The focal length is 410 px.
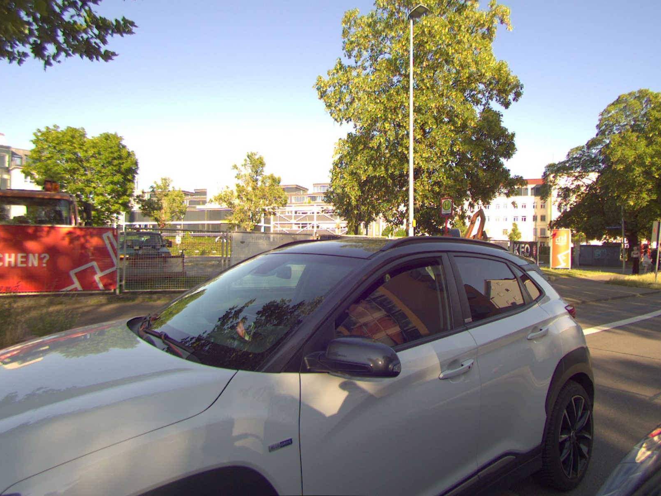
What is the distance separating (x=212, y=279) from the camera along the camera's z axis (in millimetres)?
2570

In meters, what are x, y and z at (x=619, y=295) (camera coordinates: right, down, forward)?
(9.95, 1.57, 14.52)

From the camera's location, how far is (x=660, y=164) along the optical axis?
67.1ft

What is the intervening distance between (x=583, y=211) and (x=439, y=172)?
30.6 meters

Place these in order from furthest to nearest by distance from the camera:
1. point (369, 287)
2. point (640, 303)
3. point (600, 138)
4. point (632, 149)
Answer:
point (600, 138), point (632, 149), point (640, 303), point (369, 287)

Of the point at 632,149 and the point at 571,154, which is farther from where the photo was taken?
the point at 571,154

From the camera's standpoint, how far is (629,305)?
12.3 meters

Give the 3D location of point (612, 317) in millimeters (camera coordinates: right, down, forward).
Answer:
(6515, 1541, 9719)

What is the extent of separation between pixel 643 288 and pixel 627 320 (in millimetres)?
9459

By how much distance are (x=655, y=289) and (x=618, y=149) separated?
7.55 m

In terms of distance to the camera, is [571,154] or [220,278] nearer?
[220,278]

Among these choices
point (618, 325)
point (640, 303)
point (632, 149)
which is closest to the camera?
point (618, 325)

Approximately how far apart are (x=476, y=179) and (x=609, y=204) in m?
23.6

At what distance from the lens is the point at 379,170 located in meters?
16.2

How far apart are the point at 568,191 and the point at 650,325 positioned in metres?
35.5

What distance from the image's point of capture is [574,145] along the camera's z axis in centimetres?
4024

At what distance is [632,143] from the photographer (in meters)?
21.3

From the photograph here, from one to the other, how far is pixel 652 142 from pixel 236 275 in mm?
24629

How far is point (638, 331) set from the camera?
7998 millimetres

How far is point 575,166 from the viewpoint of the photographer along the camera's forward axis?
39.3 meters

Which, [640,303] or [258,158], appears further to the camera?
[258,158]

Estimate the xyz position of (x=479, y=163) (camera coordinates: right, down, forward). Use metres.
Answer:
(6.55, -3.59, 18.22)

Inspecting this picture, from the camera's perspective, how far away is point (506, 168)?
55.4 ft
